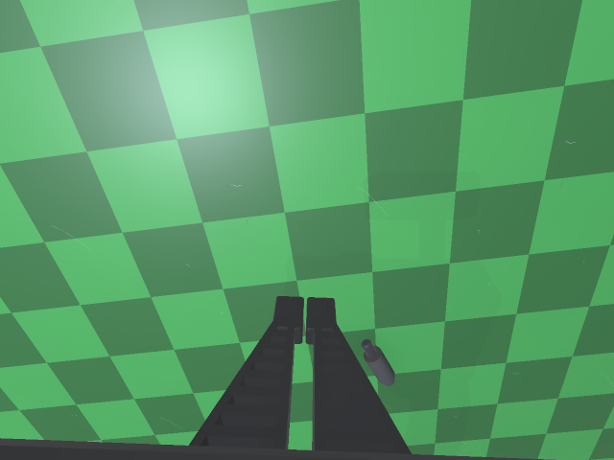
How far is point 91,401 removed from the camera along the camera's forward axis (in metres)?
0.293

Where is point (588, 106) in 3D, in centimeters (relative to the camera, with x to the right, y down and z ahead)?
(15.6, -6.8, 18.3)

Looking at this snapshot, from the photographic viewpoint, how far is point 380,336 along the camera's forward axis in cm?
26.1

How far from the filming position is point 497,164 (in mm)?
198

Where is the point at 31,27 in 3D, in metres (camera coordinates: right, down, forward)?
(-0.136, -0.100, 0.163)

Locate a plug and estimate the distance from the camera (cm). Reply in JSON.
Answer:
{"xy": [378, 363], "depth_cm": 25.4}

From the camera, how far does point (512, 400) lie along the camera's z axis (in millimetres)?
299

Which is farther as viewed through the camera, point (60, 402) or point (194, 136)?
point (60, 402)

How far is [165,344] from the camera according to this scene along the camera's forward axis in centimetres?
26.3

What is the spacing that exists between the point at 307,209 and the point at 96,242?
142 mm

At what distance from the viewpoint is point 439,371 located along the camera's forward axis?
0.919ft

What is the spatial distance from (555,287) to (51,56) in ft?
1.133

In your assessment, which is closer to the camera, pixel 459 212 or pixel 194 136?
pixel 194 136

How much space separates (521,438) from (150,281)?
0.376m

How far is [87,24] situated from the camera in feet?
0.534

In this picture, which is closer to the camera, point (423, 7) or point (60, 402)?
point (423, 7)

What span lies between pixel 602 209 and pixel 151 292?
12.15 inches

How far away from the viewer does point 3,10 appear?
160 millimetres
